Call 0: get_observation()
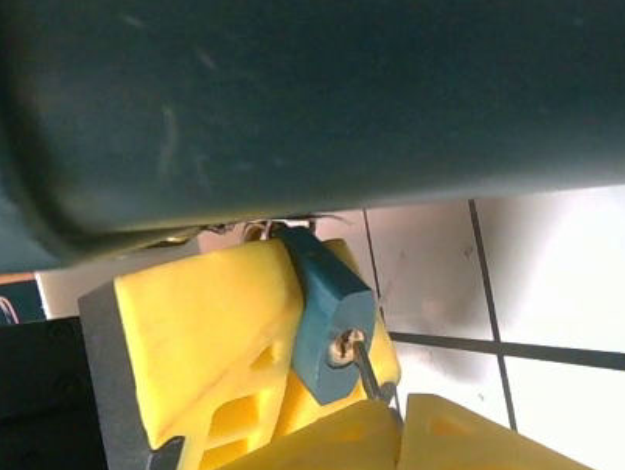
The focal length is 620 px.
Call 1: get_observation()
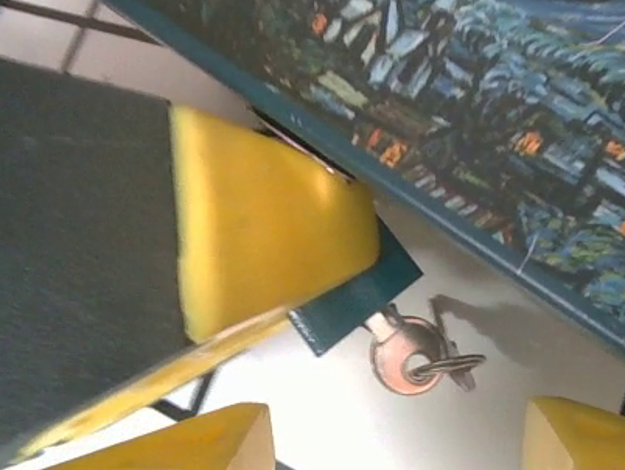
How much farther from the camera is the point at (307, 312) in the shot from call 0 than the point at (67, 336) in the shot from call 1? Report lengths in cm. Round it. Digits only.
3
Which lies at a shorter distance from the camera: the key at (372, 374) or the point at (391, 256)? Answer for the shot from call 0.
key at (372, 374)
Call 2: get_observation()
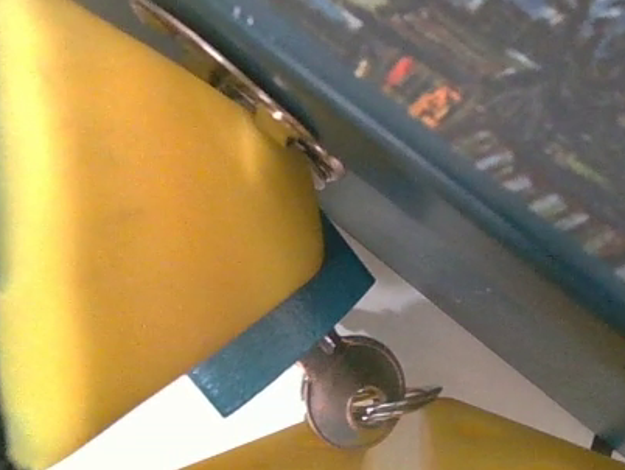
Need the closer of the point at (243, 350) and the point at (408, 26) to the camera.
point at (408, 26)
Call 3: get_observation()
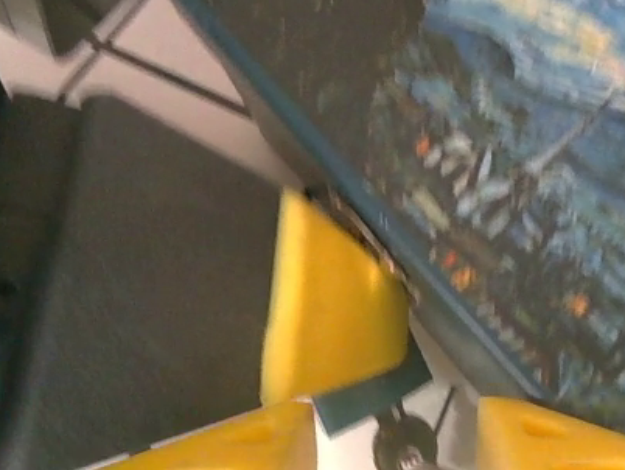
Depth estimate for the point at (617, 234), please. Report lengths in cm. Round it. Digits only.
9
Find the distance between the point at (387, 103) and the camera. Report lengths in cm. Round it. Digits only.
11
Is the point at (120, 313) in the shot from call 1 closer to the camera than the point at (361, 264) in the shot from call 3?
Yep.
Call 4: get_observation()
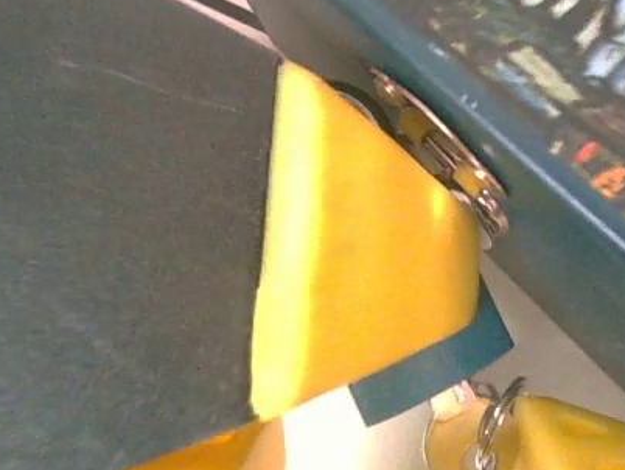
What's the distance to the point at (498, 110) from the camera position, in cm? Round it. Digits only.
6
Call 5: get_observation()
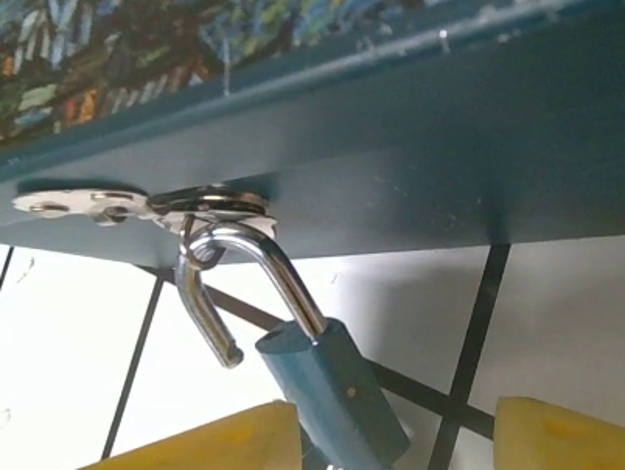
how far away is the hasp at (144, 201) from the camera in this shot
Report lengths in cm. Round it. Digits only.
8
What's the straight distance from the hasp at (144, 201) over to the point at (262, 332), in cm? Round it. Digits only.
7
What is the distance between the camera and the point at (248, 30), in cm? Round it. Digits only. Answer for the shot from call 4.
16
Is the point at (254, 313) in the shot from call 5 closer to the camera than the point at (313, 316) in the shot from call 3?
Nope.
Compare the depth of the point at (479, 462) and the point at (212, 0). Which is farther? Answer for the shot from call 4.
point at (212, 0)
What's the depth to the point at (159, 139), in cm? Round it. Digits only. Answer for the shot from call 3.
10
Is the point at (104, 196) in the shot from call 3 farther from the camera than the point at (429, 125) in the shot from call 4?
Yep.
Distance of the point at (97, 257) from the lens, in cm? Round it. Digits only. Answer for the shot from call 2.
4
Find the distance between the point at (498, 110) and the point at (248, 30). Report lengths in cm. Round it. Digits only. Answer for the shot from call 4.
11
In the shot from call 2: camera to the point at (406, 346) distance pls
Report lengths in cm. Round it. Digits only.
11
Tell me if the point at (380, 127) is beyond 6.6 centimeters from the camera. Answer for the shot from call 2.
Nope.
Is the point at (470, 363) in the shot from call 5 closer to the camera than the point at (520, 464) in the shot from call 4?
Nope.
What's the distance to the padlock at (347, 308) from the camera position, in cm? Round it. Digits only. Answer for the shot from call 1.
11
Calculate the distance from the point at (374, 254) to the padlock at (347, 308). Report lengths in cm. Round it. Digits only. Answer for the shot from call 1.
1
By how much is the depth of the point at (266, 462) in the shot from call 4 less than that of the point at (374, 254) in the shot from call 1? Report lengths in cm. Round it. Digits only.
2
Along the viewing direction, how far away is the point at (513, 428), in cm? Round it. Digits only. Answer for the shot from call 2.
8
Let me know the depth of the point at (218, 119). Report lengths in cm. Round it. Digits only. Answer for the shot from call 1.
9
